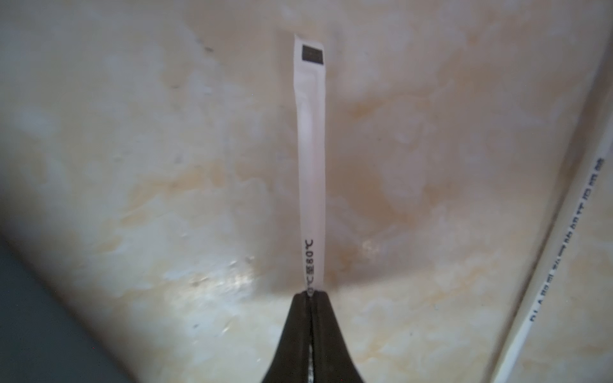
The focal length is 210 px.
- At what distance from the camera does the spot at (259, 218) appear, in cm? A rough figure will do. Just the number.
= 11
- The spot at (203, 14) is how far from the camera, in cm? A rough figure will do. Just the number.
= 10
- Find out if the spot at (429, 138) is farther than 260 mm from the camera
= No.
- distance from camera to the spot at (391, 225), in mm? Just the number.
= 118
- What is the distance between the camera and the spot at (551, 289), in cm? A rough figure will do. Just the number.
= 13
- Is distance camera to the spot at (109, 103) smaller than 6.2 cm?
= No.
